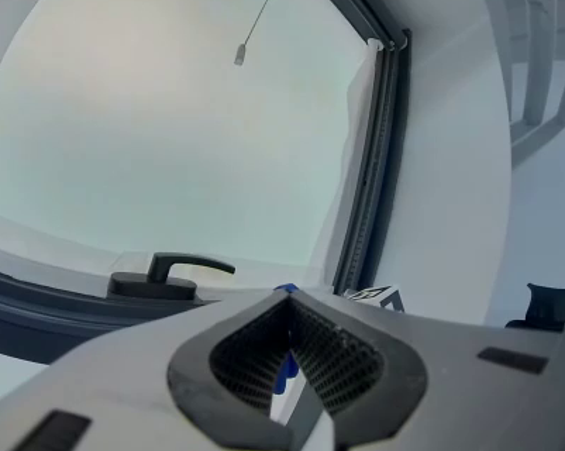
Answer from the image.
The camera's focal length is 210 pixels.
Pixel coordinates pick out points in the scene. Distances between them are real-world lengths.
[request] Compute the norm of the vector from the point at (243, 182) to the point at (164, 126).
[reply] Close to 15.1 cm.
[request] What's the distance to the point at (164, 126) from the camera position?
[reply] About 25.1 cm from the camera.
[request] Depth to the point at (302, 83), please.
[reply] Approximately 36.8 cm.
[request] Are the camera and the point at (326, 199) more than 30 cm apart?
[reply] yes
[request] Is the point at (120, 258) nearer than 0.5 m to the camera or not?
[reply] yes
